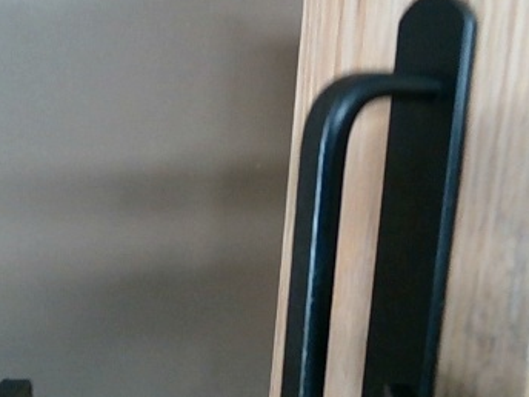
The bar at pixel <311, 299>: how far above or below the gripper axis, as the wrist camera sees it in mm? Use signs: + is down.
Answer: -17
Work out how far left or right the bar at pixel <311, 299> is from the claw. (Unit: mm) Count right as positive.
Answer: +29
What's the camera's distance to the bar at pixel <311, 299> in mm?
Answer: 162
